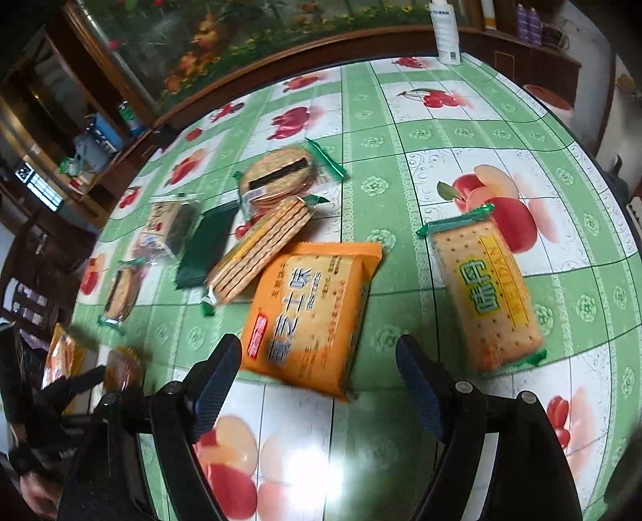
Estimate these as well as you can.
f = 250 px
width of the yellow cracker pack at (299, 337)? No need to be exact.
~7 centimeters.
Length of the straight line joining the yellow cracker pack at (299, 337) and the dark green packet at (206, 248)? No need to be exact.
~14 centimeters.
Depth of the dark green packet at (206, 248) from the viewer? No need to be exact.
~21 centimeters.
Can you tell how far the yellow cracker pack at (299, 337) is from the camera? No need to be exact.
~13 centimeters.
